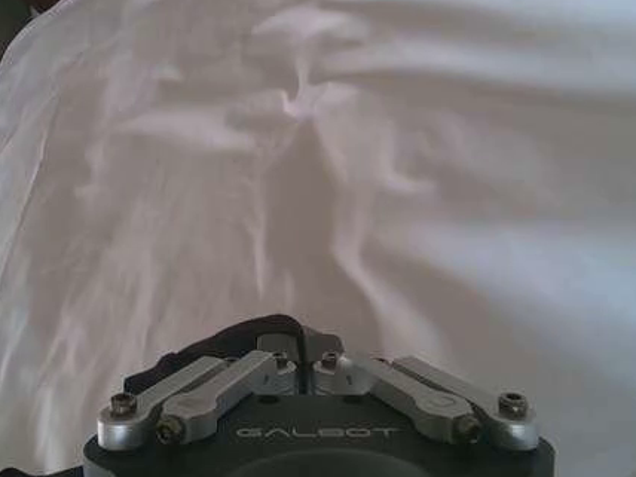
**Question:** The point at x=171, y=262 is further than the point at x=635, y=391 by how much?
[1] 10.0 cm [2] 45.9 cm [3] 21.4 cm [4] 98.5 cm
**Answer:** [3]

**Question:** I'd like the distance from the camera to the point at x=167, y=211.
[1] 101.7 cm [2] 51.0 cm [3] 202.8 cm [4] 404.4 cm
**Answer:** [2]

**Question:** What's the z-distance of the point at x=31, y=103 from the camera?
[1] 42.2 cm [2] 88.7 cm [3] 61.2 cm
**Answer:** [2]

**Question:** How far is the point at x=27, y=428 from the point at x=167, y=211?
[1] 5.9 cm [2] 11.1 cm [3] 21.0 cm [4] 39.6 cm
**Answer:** [3]

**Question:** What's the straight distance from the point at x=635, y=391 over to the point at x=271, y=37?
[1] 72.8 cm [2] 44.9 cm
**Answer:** [2]

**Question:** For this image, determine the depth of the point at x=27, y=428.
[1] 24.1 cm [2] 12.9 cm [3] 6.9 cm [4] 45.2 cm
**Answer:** [4]

